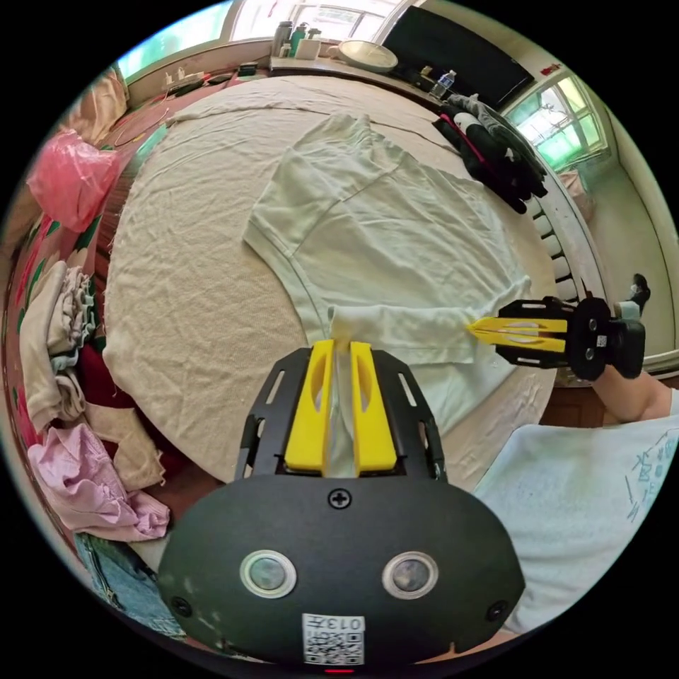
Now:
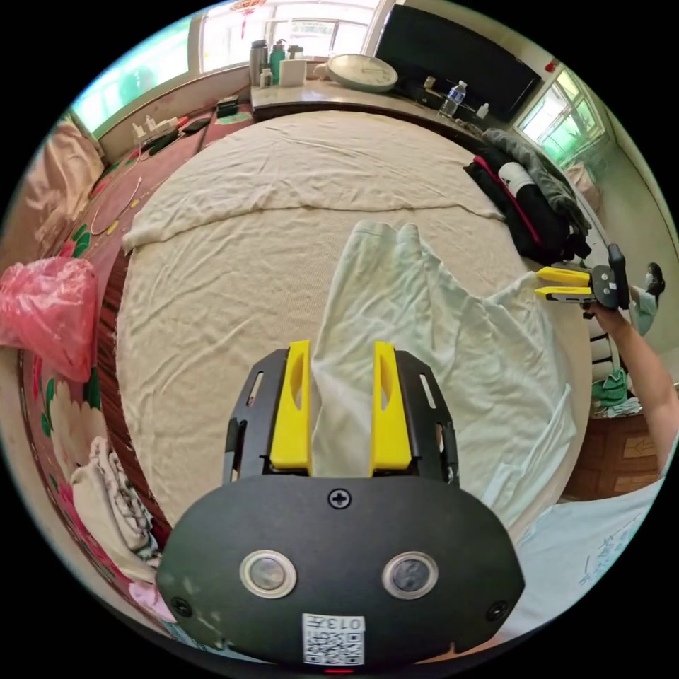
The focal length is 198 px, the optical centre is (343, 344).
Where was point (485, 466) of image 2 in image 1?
[436, 267]
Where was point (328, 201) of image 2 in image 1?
[315, 110]
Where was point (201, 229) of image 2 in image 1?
[229, 114]
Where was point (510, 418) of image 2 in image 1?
[456, 244]
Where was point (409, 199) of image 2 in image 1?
[373, 120]
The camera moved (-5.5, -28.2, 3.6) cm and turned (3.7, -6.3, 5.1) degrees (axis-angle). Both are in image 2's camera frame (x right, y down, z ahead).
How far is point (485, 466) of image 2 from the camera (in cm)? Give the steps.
In image 1: (436, 267)
Lens distortion: too large to triangulate
Depth by eye ≈ 20.8 cm
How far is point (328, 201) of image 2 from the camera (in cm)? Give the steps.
In image 1: (315, 110)
Lens distortion: too large to triangulate
Depth by eye ≈ 24.7 cm
